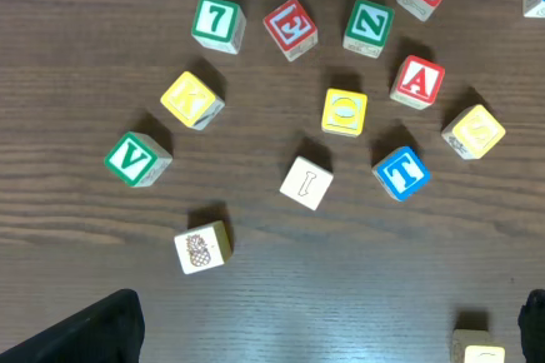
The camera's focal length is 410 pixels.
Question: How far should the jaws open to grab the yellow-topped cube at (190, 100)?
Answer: around 3.7 centimetres

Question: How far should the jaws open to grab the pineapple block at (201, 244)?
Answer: around 3.7 centimetres

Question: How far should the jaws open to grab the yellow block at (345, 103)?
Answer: around 3.0 centimetres

